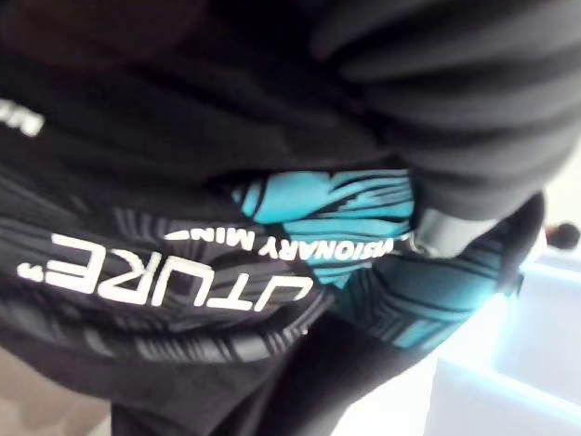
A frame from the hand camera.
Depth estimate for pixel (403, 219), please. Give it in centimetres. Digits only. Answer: 6
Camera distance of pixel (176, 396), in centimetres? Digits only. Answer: 8
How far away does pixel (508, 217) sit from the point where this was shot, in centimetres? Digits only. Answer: 7
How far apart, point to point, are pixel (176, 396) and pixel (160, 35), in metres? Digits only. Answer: 0.09
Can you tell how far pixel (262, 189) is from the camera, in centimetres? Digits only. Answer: 6
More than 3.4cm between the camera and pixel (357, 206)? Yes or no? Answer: yes
